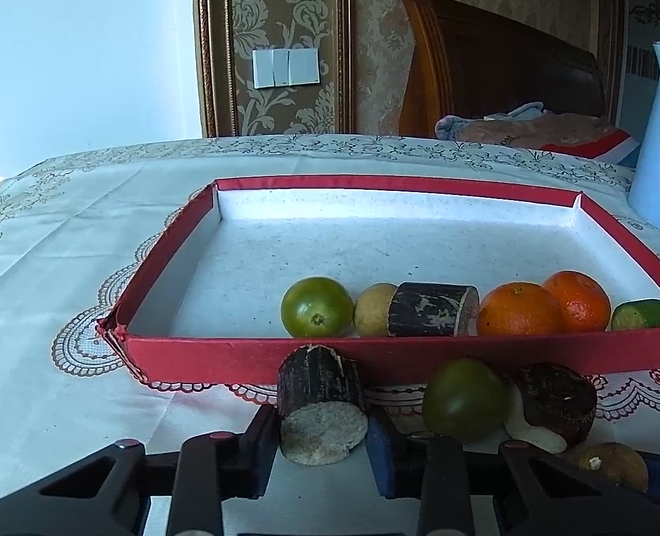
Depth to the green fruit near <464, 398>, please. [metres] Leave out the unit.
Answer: 0.150
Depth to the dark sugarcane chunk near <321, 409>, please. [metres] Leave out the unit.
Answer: 0.134
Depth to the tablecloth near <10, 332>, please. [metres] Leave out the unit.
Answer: 0.217
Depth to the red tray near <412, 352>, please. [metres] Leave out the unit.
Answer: 0.167
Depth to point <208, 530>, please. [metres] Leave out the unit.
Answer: 0.057
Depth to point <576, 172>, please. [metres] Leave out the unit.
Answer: 0.537
